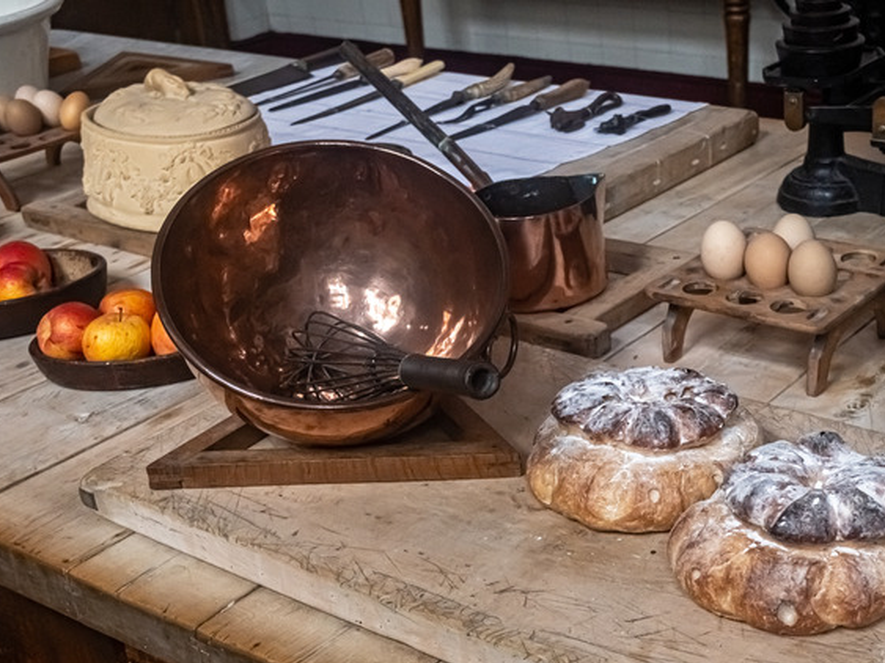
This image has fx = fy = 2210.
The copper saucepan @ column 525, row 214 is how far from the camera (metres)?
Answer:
2.18
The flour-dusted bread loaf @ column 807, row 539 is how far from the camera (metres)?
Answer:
1.60
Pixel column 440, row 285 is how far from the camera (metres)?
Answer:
1.95
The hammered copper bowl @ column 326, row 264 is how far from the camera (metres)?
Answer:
1.98
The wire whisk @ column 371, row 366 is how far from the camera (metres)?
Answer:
1.85
